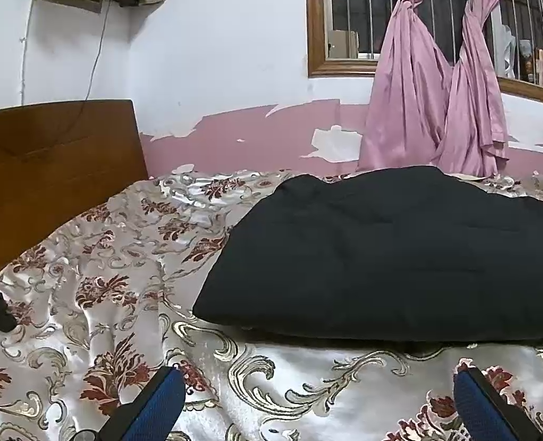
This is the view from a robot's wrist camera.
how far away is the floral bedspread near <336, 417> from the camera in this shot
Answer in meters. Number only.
0.226
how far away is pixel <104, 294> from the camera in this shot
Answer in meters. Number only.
0.567
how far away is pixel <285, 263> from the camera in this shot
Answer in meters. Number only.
0.294
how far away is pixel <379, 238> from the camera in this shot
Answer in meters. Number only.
0.287
